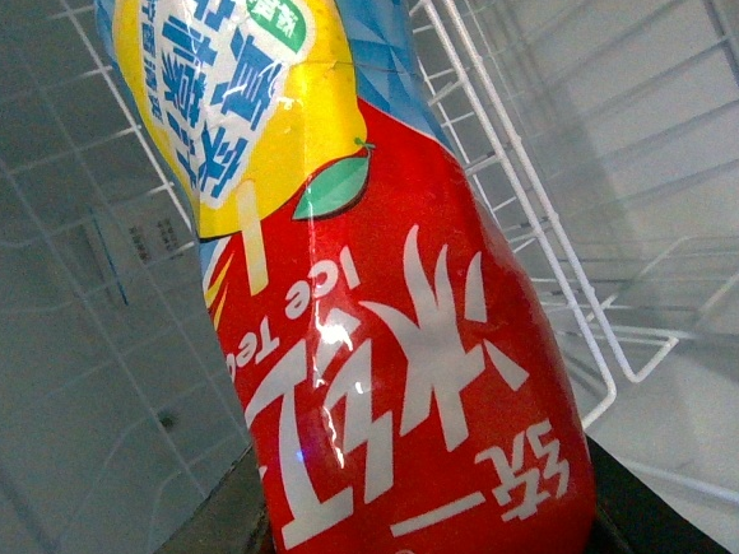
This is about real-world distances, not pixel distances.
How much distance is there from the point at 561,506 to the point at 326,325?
1.46 inches

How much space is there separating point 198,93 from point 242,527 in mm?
61

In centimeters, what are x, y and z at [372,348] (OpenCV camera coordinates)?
(0.0, 0.9, 6.2)

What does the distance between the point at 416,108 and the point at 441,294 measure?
0.093ft

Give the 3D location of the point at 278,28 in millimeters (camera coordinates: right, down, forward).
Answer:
(-13, -35, 71)

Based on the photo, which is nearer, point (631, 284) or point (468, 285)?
point (468, 285)

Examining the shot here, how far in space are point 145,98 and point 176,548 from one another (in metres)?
0.070

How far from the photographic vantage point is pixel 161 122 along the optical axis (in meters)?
0.085

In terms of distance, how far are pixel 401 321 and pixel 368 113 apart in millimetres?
29

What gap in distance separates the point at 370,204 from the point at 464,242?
1.3 cm

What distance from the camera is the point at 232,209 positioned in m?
0.071

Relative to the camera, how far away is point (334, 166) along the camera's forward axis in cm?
6.7

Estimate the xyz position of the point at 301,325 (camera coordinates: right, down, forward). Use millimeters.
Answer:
(-9, 6, 65)

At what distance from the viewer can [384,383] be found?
6.2cm

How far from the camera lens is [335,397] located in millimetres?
62

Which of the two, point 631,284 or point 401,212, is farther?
point 631,284

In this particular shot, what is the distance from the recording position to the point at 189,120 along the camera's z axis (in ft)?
0.254

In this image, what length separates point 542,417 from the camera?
0.064 m

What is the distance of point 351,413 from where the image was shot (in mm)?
61

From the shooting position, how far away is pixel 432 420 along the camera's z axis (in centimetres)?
6.1

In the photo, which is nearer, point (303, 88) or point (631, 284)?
point (303, 88)
